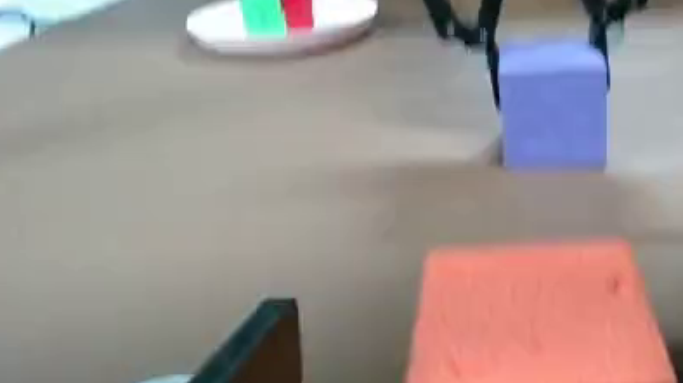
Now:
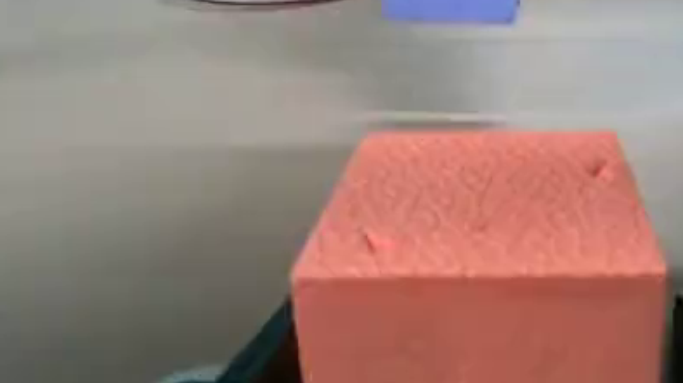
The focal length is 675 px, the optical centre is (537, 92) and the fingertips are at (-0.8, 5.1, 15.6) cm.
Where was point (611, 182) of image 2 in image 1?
[627, 299]
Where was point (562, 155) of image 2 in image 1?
[588, 273]
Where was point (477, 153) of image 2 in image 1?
[521, 275]
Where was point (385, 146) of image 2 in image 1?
[449, 270]
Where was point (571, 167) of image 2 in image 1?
[596, 285]
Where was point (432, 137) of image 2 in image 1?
[483, 259]
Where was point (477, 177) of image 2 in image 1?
[525, 300]
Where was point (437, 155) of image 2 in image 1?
[490, 278]
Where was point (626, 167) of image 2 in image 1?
[637, 282]
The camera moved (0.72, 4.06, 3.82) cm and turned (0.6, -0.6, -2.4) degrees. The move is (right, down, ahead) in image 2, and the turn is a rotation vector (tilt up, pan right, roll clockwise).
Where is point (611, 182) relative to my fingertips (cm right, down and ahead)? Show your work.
In image 1: (627, 299)
Lens distortion: small
Corrected for the turn = (627, 299) rotated by (-0.6, 0.6, 2.4) degrees = (626, 311)
Shift in y = 311 - 182 = 129 px
Pixels from centre = 311 - 92 = 219 px
Depth = (focal length · move down - pixels from centre · move ahead) / shift = (675 · 4.06 - 219 · 3.82) / 129 = (2740.5 - 836.58) / 129 = 1903.92 / 129 = 14.8 cm
Right of the camera = (x - centre x) · depth / focal length = (611 - 537) · 14.8 / 675 = 1.6 cm
Down from the camera = (y - centre y) · depth / focal length = (182 - 92) · 14.8 / 675 = 2.0 cm
From the fingertips = (right, down, depth) - fingertips = (1.6, 2.0, 14.8) - (-0.8, 5.1, 15.6) = (2.4, -3.1, -0.8) cm
Would the fingertips close on that exact spot? no
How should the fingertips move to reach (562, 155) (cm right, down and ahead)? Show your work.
In image 1: (588, 273)
Lens distortion: small
Corrected for the turn = (588, 273) rotated by (-0.6, 0.6, 2.4) degrees = (587, 283)
Shift in y = 283 - 155 = 128 px
Pixels from centre = 283 - 92 = 191 px
Depth = (focal length · move down - pixels from centre · move ahead) / shift = (675 · 4.06 - 191 · 3.82) / 128 = (2740.5 - 729.62) / 128 = 2010.88 / 128 = 15.7 cm
Right of the camera = (x - centre x) · depth / focal length = (562 - 537) · 15.7 / 675 = 0.6 cm
Down from the camera = (y - centre y) · depth / focal length = (155 - 92) · 15.7 / 675 = 1.5 cm
From the fingertips = (right, down, depth) - fingertips = (0.6, 1.5, 15.7) - (-0.8, 5.1, 15.6) = (1.4, -3.6, 0.1) cm
Would the fingertips close on that exact spot? no
